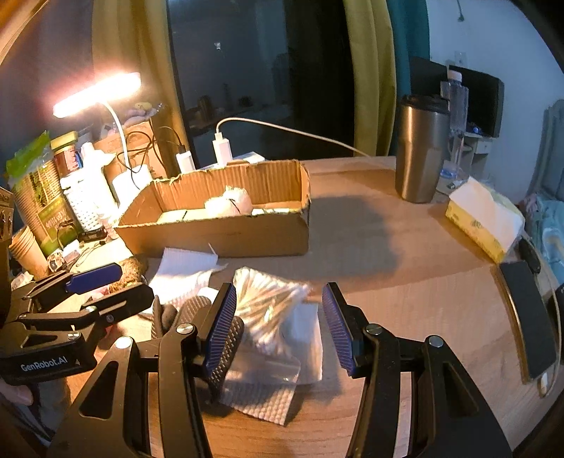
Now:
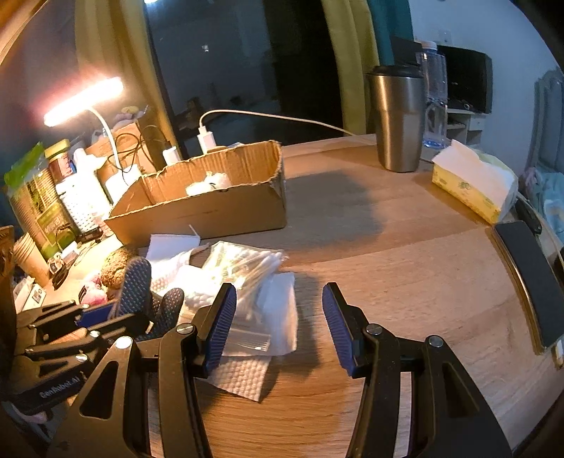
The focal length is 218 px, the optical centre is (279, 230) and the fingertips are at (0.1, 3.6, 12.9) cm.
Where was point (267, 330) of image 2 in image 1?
[295, 363]
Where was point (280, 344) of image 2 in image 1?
[306, 374]
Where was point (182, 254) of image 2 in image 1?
[200, 274]
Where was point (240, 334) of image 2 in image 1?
[270, 365]
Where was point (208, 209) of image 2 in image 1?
[230, 231]
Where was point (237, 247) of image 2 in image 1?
[263, 276]
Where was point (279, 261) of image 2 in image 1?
[305, 294]
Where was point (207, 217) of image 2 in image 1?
[228, 238]
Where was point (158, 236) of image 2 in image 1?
[172, 250]
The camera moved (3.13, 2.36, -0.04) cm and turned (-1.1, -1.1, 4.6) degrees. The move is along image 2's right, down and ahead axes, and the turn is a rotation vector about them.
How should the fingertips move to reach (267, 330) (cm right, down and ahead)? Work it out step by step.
Same point in image 1: (295, 363)
Lens distortion: too large to triangulate
Estimated depth ≈ 13.9 cm
Right of the camera ≈ -0.8 cm
Down from the camera ≈ 6.9 cm
Offset = (right, down, depth) - fingertips = (-0.8, 6.9, 13.9) - (0.1, 3.6, 12.9) = (-0.9, 3.3, 1.0) cm
Between the fingers? no
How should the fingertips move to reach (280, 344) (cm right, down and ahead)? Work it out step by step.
Same point in image 1: (306, 374)
Lens distortion: too large to triangulate
Estimated depth ≈ 13.6 cm
Right of the camera ≈ 0.1 cm
Down from the camera ≈ 7.9 cm
Offset = (right, down, depth) - fingertips = (0.1, 7.9, 13.6) - (0.1, 3.6, 12.9) = (0.0, 4.3, 0.7) cm
Between the fingers? no
